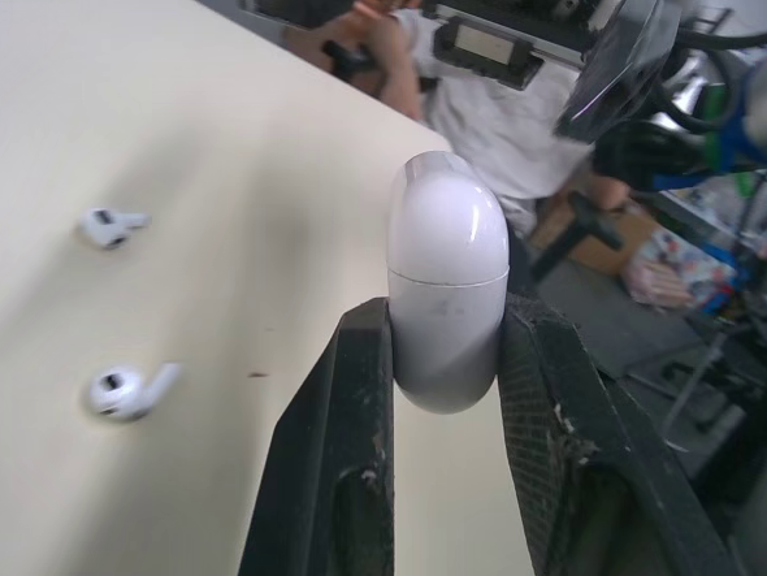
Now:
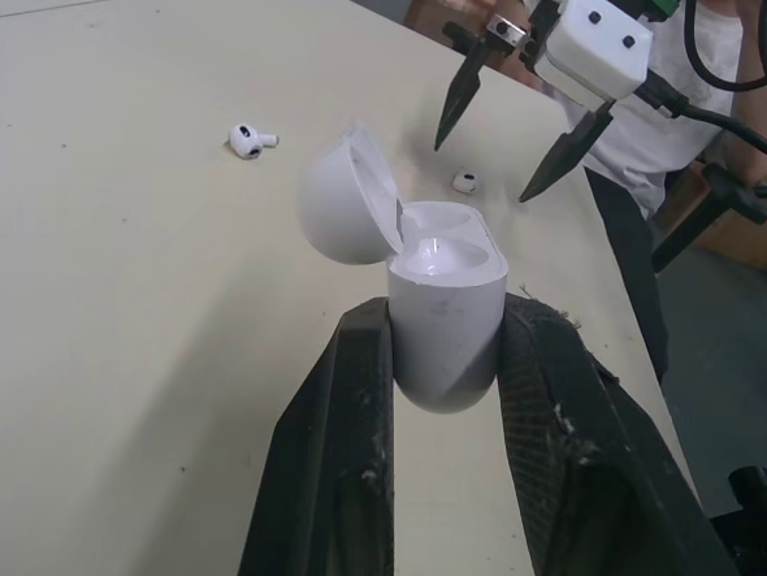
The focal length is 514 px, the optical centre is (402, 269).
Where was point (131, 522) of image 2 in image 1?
out of view
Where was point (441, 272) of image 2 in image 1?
moved
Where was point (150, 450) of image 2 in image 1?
out of view
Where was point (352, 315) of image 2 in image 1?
on the gripper
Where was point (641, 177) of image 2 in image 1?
[515, 203]
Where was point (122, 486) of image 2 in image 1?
out of view
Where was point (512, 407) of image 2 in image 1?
on the gripper
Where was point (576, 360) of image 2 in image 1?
on the gripper
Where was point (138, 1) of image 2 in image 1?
out of view
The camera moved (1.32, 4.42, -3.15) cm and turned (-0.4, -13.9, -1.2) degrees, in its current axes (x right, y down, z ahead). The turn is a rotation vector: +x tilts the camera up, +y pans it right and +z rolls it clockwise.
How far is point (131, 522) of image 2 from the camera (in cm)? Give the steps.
Match in image 1: out of view, so can't triangulate
Depth: about 12.3 cm
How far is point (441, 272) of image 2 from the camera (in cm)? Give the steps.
Match in image 1: it moved, so can't triangulate
Depth: about 8.2 cm
